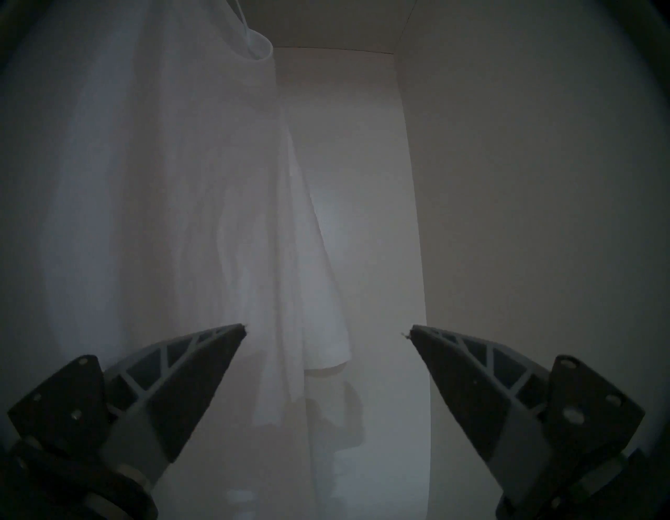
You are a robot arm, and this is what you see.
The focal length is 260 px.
Next: the point at (369,497) or the point at (496,351), which is closer to the camera? -> The point at (496,351)
Give me the difference in range between the point at (303,52) and the point at (354,483), the first being farther. -> 5.3 cm
In this picture, how far from the camera is the point at (355,81)? -> 38.2 cm
Give me the depth of the point at (468,201). -> 26.7 cm
please estimate depth for the point at (416,303) -> 35.9 cm
The point at (303,52) is how far from the point at (355,81)? -> 9.9 cm
I'm wondering how far the point at (416,303) is from the point at (354,483). -> 28.0 cm
